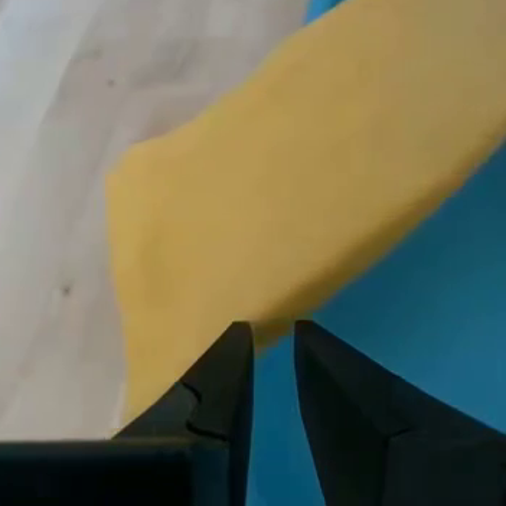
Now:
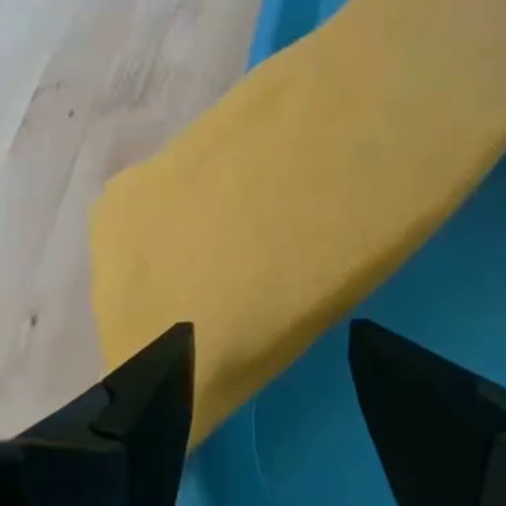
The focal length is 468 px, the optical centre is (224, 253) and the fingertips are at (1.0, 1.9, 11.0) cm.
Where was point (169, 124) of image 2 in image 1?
[209, 95]
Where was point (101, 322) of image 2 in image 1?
[120, 298]
